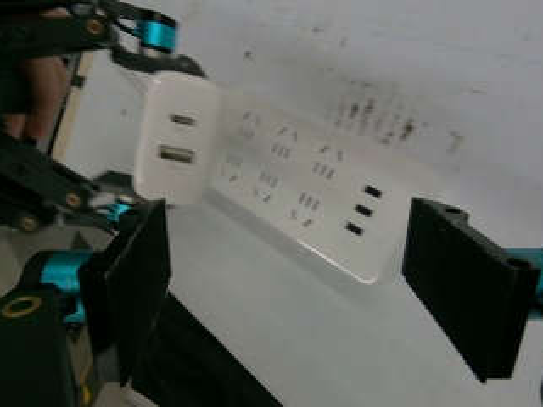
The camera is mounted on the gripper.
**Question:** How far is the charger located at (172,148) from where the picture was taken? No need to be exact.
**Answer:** 5 inches.

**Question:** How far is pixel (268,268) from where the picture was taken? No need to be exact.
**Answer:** 13 inches.

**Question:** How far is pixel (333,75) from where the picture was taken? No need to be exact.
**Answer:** 12 inches.

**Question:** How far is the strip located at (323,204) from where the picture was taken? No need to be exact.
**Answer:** 11 inches.

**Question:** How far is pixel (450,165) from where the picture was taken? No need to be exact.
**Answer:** 10 inches.

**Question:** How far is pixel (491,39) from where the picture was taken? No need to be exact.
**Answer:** 10 inches.

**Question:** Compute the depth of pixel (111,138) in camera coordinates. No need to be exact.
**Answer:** 19 inches.

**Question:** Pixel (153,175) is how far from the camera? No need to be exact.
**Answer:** 5 inches.

